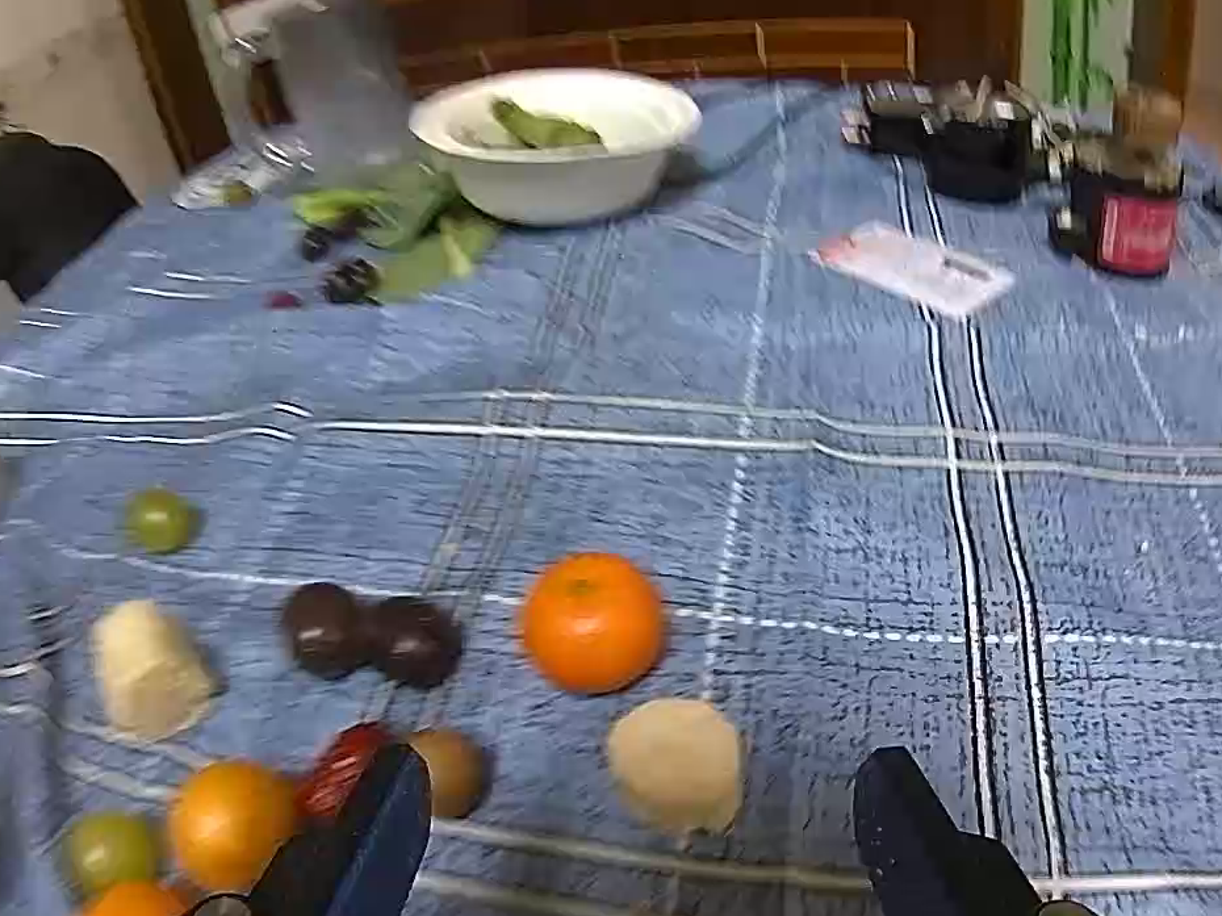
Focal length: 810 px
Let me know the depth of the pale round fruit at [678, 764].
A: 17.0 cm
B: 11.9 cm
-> A
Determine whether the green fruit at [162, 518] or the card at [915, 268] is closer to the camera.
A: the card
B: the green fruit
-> B
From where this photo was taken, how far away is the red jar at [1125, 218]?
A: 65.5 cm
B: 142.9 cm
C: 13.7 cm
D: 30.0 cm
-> D
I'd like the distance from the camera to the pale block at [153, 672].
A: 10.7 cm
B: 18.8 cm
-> B
